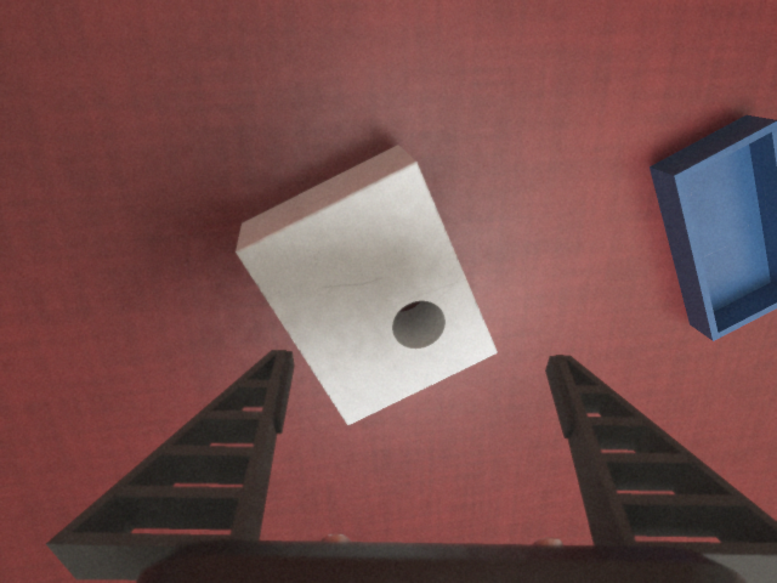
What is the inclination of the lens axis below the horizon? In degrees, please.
63
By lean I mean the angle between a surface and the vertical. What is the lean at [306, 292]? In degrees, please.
90
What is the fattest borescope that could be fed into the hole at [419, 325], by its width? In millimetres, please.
17
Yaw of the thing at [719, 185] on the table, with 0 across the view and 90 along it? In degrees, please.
63
